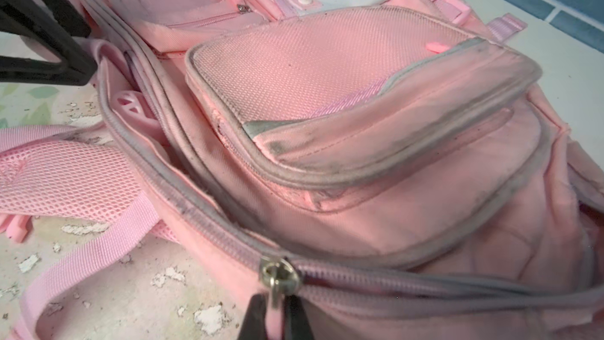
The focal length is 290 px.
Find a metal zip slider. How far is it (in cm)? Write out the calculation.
Position in the image: (279, 276)
Opposite edges: (264, 284), (297, 271)
Span in pixels = sqrt((297 - 264)^2 + (284 - 271)^2) = 35 px
Real span: about 1.1 cm
Distance from the camera = focal length * real span / span in pixels = 290 * 1.1 / 35 = 9.1 cm
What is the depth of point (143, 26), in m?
0.20
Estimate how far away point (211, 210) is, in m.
0.11
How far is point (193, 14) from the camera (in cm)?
24.7
